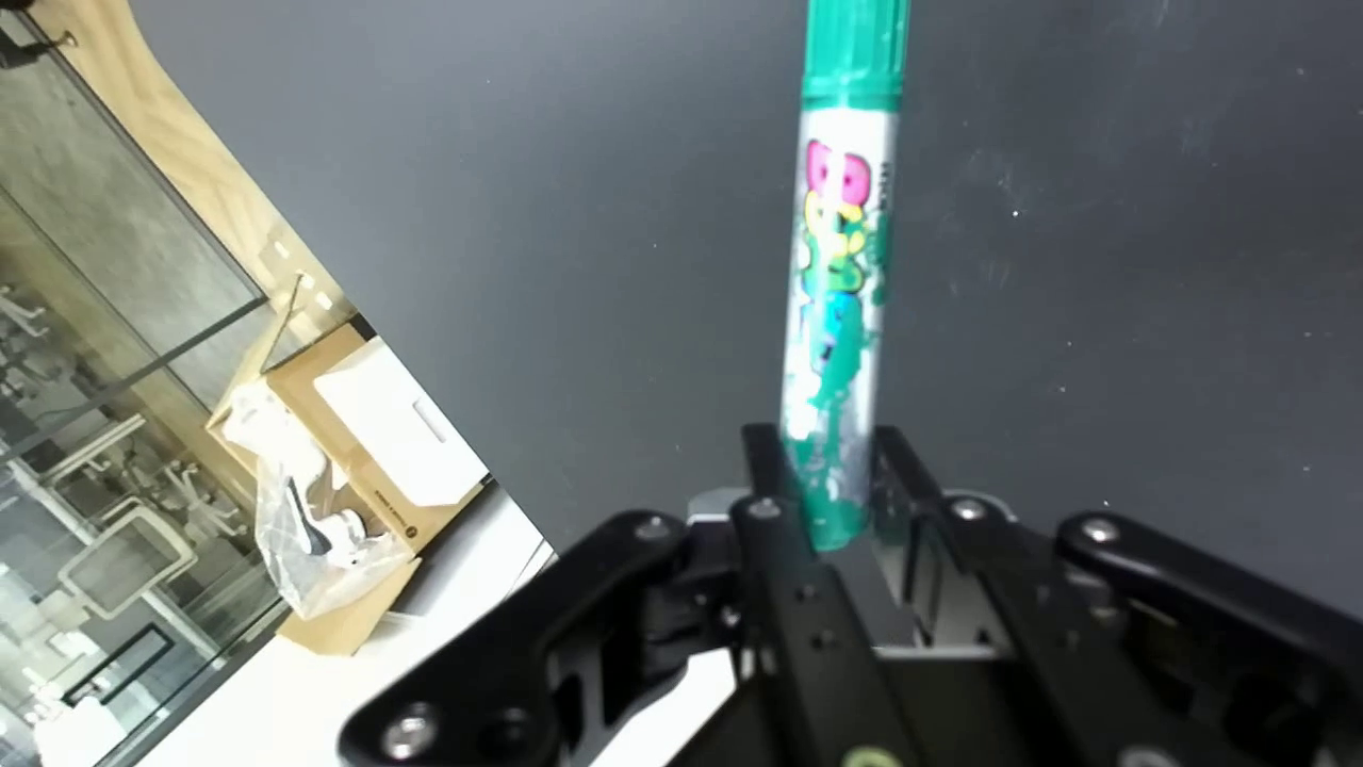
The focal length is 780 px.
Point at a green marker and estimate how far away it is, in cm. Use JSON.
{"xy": [838, 265], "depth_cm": 14.8}
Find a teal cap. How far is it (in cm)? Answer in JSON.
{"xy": [856, 48], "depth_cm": 13.8}
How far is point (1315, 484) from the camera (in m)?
0.323
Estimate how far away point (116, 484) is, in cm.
506.1
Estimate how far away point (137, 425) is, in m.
5.173
